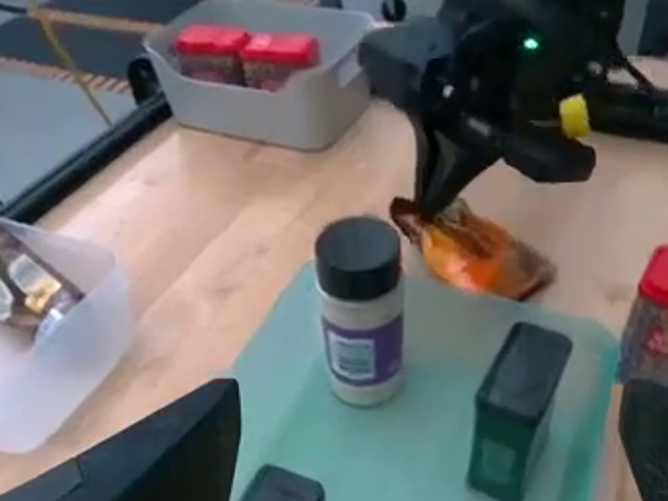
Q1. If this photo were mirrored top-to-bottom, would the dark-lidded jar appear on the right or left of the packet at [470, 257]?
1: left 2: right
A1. 1

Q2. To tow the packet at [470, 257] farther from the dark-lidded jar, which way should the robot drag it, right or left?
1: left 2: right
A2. 2

